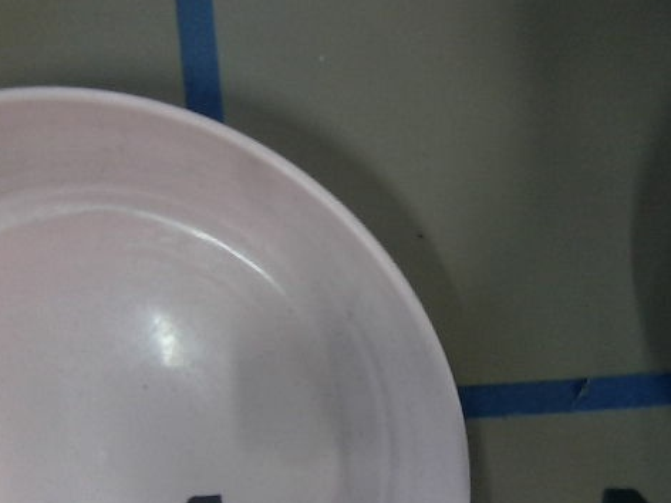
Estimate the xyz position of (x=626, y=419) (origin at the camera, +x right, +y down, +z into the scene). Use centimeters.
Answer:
(8.0, 4.6, 17.7)

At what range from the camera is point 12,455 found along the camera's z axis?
18.8 cm

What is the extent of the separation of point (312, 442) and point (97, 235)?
0.08 meters

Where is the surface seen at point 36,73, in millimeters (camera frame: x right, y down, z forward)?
(-79, -47, 177)

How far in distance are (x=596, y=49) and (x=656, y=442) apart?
10.8 centimetres

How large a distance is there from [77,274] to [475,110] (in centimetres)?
11.5

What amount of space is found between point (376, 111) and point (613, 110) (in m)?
0.06

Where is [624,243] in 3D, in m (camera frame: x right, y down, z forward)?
(0.077, -0.002, 0.172)

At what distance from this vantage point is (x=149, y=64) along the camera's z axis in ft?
0.57

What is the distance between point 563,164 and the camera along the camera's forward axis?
17.1cm

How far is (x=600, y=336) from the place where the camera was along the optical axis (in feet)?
0.57

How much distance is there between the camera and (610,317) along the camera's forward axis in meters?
0.17

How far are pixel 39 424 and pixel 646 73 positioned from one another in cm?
19.0

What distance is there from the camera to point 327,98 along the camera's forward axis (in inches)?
6.76

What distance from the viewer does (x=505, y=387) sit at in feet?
0.58

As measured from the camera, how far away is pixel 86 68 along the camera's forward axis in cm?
17.6

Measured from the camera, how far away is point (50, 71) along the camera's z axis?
177 millimetres

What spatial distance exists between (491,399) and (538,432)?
16 millimetres
